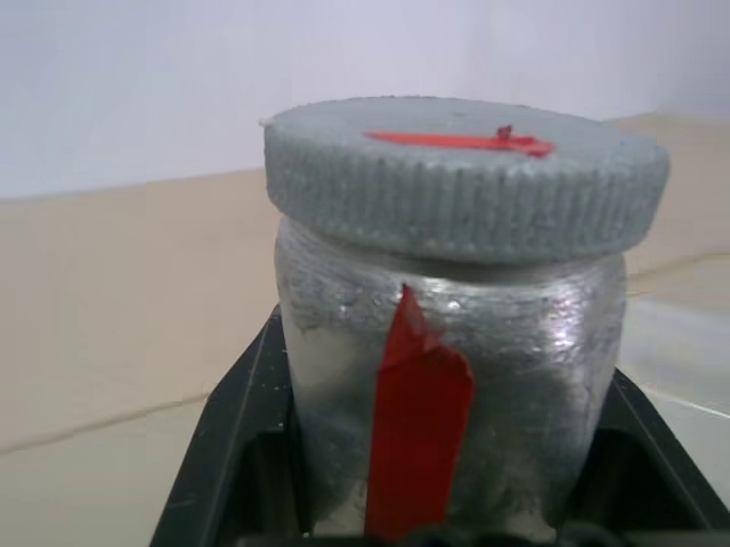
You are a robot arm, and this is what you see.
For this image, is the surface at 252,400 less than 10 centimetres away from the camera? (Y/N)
Y.
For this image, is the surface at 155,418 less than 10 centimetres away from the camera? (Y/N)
N.
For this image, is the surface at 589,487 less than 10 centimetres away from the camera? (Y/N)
Y.
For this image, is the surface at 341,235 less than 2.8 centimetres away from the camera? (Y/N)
N.
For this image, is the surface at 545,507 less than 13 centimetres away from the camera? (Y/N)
Y.
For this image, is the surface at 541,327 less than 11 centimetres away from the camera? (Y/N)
Y.
